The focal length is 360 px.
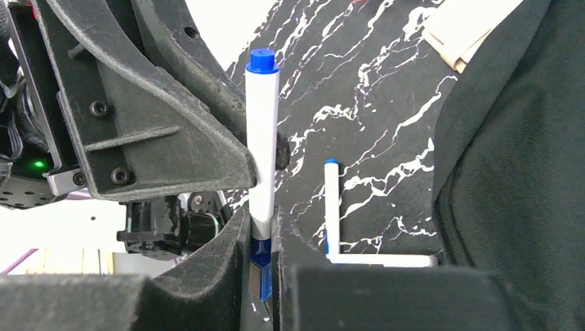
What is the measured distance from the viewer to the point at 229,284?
0.241 feet

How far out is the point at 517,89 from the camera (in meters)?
0.264

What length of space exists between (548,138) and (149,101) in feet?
0.850

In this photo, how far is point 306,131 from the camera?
471 mm

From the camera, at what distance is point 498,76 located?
26.0 cm

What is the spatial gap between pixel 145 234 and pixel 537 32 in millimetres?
431

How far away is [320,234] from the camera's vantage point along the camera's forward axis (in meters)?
0.416

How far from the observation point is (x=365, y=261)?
1.116 ft

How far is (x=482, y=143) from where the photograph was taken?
25.2 centimetres

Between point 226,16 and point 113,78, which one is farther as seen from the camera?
point 226,16

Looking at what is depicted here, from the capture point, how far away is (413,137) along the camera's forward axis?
366 millimetres

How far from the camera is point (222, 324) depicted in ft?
0.207

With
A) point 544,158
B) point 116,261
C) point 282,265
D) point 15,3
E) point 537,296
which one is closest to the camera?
point 282,265

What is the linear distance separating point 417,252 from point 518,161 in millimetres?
127

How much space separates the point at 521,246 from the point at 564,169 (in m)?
0.060

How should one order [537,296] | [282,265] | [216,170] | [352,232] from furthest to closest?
[352,232]
[537,296]
[216,170]
[282,265]

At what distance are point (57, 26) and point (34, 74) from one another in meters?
0.026

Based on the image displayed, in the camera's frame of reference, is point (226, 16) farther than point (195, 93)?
Yes

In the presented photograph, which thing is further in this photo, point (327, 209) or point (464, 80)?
point (327, 209)

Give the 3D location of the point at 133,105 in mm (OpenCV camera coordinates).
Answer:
(-60, -23, 132)

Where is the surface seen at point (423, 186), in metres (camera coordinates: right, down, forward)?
(0.127, 0.021, 0.347)

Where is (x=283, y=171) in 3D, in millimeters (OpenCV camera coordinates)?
(-12, 8, 481)

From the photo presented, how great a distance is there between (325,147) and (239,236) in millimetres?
344
